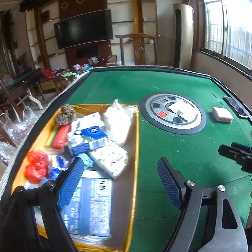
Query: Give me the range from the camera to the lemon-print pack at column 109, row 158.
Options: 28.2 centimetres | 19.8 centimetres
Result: 19.8 centimetres
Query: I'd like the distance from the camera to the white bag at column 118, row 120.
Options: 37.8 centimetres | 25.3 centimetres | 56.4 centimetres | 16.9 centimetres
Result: 25.3 centimetres
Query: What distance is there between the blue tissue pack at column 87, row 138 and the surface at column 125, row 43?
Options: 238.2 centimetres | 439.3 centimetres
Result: 238.2 centimetres
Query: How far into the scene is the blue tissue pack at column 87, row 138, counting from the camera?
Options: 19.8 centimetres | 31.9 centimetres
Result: 19.8 centimetres
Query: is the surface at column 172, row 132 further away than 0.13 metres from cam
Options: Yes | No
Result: Yes
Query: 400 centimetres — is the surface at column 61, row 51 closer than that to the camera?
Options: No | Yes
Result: Yes
